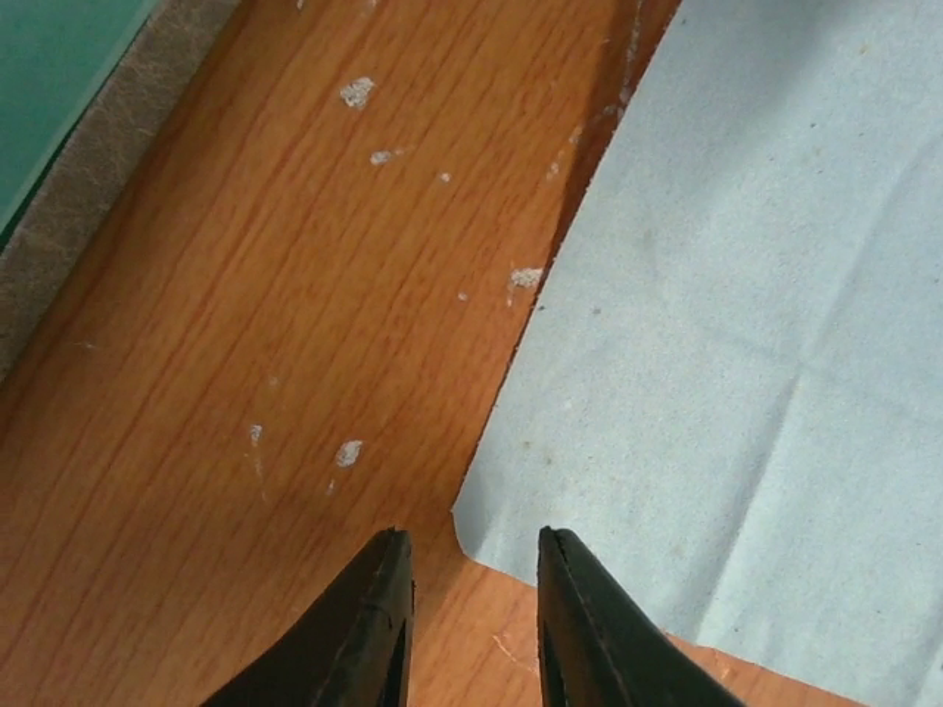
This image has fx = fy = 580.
Prompt: In the direction the fingers point, how far is the cloth at [737, 295] ahead of the jaws (centimeters)? Return JSON.
Response: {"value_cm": 3.7}

Prompt: How far does the cloth at [737, 295] sit to either side of the jaws (centimeters)? Return JSON. Positive means right.
Response: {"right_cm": 5.2}

Prompt: Along the tool's up/down axis, how far is the cloth at [737, 295] from the gripper's pointing line (centimeters)? Return JSON. Use signs: + is up.
Response: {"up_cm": 3.5}

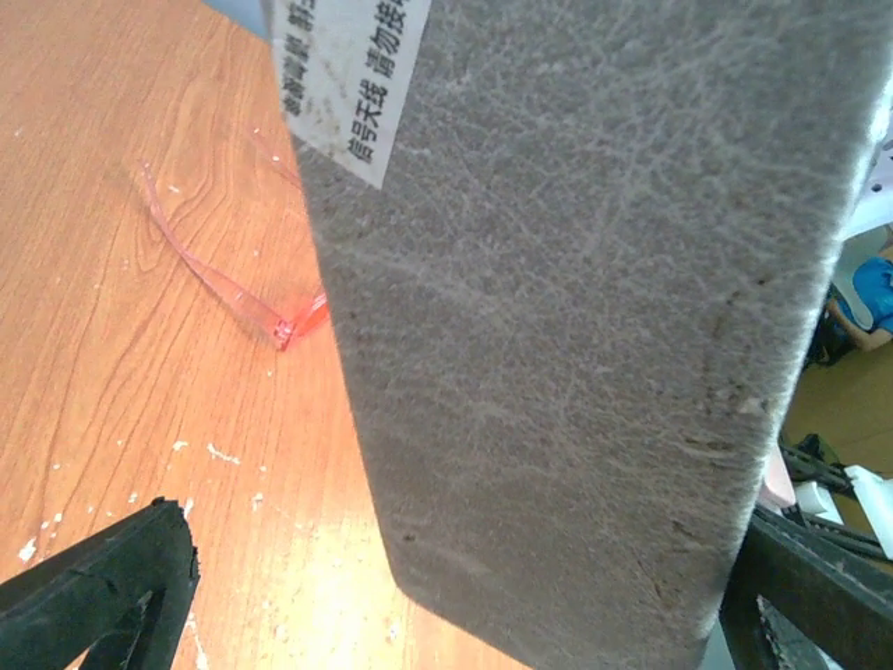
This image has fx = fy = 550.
Prompt: In the direction the fingers point, how far is the sunglasses at [216, 286] ahead of the jaws (centimeters)? Return JSON.
Response: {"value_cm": 26.9}

Prompt: How far does the case at [586, 321] sit to either side of the jaws (centimeters)? Return JSON. Positive means right.
Response: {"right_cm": 1.8}

Prompt: Along the tool's up/down axis, how far is the case at [586, 321] from the gripper's pointing line (centimeters)? Return JSON. Use signs: + is up.
Response: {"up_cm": 4.3}

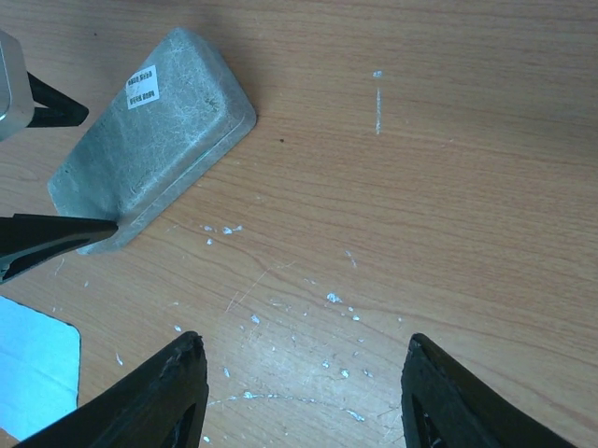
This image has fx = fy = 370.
Prompt: In the direction the fingers point, how far is the case at [154, 140] ahead of the jaws (centimeters)? Return JSON.
Response: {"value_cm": 14.3}

Prompt: How far does the case at [154, 140] sit to either side of the jaws (centimeters)? Return JSON. Positive means right.
Response: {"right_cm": -8.9}

Prompt: Along the tool's up/down axis, how far is the case at [154, 140] from the gripper's pointing line (centimeters)? Return JSON. Count up as positive.
Response: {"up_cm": 1.6}

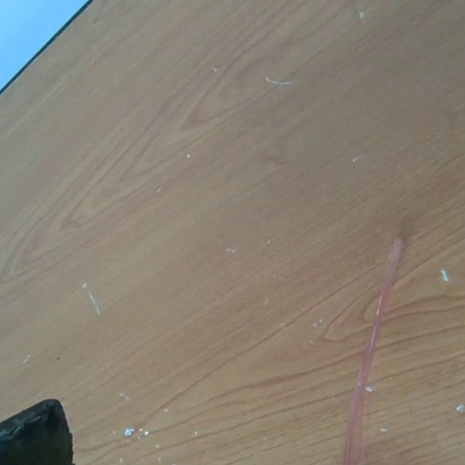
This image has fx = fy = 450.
Prompt: In the direction the fingers point, how far is the sunglasses at [353, 441] ahead of the jaws (centimeters)? Return JSON.
Response: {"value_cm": 10.6}

Prompt: How far does the sunglasses at [353, 441] sit to either side of the jaws (centimeters)? Return JSON. Use signs: + is right.
Response: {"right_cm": 3.8}

Prompt: Along the tool's up/down axis, how far is the sunglasses at [353, 441] from the gripper's pointing line (centimeters)? Return JSON. Positive means up.
Response: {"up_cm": -12.7}

